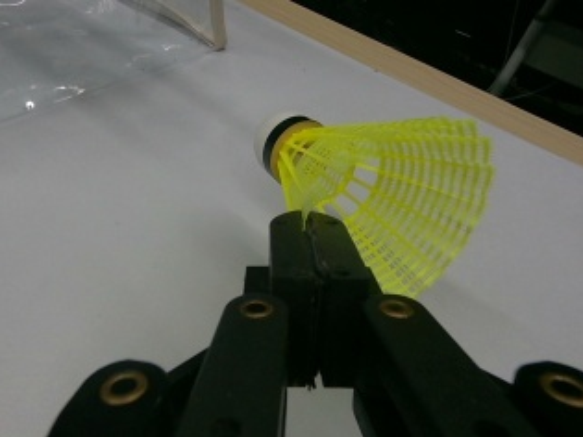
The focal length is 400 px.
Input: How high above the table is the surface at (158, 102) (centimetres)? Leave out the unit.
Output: 0.0
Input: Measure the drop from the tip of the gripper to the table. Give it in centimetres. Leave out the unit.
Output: 5.8
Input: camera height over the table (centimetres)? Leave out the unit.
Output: 14.5
